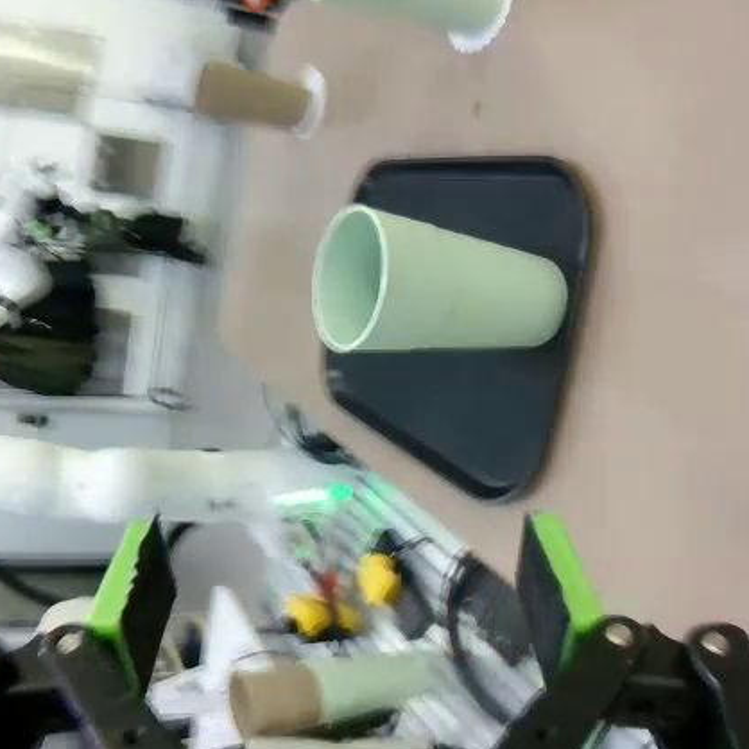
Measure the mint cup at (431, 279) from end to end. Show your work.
Actual span ≈ 17.3 cm
Endpoints: (312, 279), (563, 279)
Apparent span = 563 - 312 = 251 px
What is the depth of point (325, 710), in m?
0.661
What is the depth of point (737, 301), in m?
0.315
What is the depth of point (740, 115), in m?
0.308
